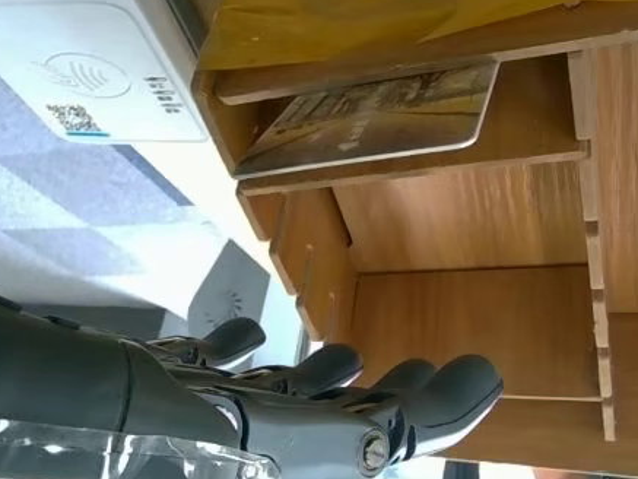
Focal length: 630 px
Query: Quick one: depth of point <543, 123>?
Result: 157 millimetres
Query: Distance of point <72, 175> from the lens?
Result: 2111 millimetres
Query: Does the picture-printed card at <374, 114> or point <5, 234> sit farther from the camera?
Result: point <5, 234>
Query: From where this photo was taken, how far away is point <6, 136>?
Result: 1947 millimetres
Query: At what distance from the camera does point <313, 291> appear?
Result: 229 millimetres
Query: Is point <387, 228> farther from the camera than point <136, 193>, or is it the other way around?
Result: point <136, 193>
